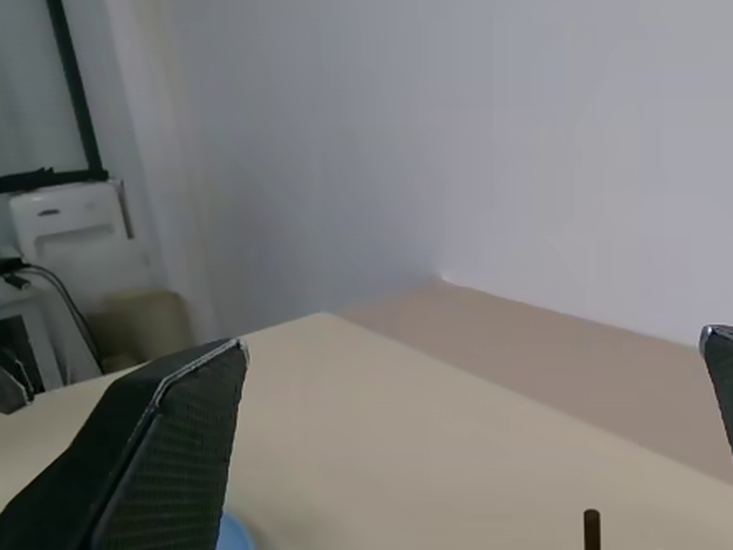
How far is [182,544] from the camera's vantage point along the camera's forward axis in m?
0.074

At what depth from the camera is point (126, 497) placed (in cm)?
6.3

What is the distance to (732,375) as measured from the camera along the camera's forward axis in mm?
89

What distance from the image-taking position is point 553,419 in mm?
524

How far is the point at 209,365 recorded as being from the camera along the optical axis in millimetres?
88

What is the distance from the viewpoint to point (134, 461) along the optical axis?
66mm

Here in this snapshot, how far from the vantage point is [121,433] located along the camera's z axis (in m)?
0.069

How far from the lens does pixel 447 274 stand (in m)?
0.956
